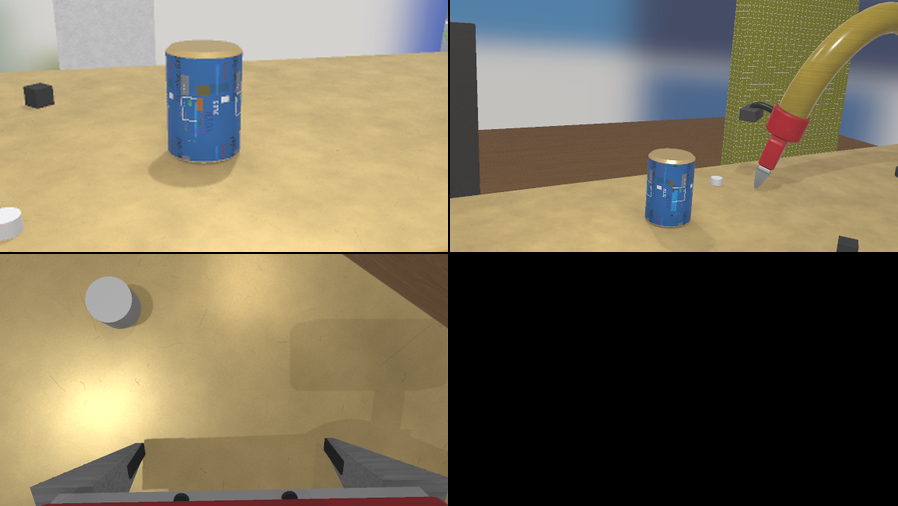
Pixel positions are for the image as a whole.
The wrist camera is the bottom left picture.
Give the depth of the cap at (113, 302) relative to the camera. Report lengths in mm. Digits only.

117

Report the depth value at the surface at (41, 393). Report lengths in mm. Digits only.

129

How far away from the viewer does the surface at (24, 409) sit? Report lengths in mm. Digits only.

129

